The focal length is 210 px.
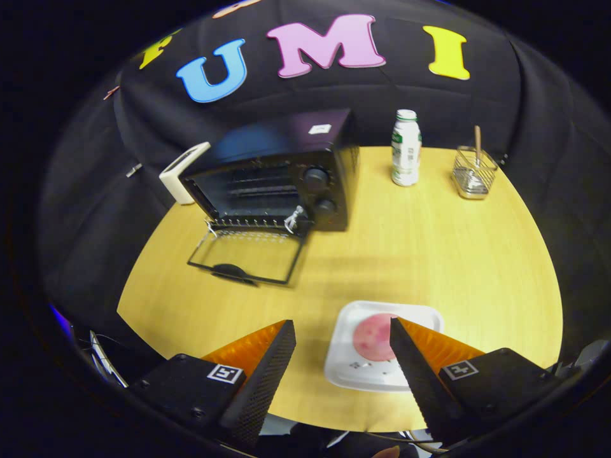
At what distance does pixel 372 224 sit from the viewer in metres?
0.39

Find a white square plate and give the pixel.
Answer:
(351, 366)

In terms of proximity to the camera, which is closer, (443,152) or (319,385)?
(319,385)

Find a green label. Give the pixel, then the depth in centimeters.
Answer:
(397,137), 34.4 centimeters

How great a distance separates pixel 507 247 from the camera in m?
0.24

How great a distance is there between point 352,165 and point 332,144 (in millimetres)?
156

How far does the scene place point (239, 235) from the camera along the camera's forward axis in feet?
1.57

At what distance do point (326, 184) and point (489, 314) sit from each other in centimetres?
33.1

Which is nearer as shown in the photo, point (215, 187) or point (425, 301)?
point (425, 301)

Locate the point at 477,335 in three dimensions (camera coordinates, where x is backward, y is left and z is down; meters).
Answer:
(-0.176, -0.228, 0.171)

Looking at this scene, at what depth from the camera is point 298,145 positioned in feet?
0.92

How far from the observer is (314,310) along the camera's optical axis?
1.000 ft

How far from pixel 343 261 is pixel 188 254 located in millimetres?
416

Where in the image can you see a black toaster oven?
(287, 172)

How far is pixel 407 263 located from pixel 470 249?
120mm

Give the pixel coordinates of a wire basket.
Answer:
(473, 172)

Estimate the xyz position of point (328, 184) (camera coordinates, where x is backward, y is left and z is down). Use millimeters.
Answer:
(-292, -31, -73)

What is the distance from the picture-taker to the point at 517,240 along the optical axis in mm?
235

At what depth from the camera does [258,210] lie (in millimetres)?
462

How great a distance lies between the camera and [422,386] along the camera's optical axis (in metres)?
0.06

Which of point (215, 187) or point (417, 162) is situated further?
point (215, 187)
